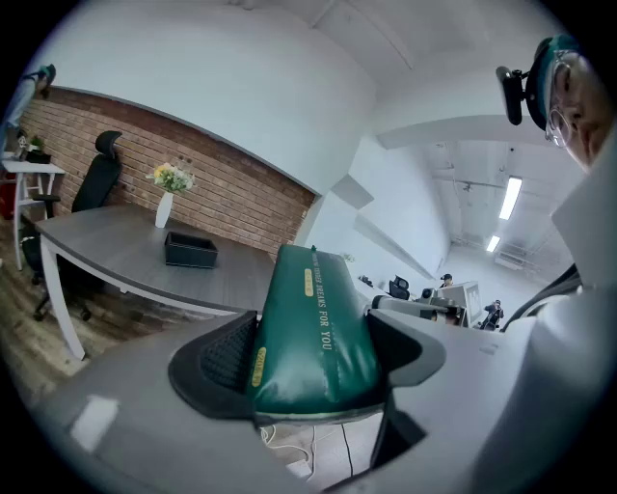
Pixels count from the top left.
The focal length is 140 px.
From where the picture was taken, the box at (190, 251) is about 46.0 cm away.
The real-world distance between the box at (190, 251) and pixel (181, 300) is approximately 21.3 cm.
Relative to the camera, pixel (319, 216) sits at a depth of 120.4 cm.
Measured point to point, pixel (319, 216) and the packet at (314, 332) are 116.8 cm apart.
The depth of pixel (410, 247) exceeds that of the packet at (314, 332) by 222.7 cm.
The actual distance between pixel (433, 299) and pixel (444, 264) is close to 609.3 cm.
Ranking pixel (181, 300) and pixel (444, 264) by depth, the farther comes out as pixel (444, 264).
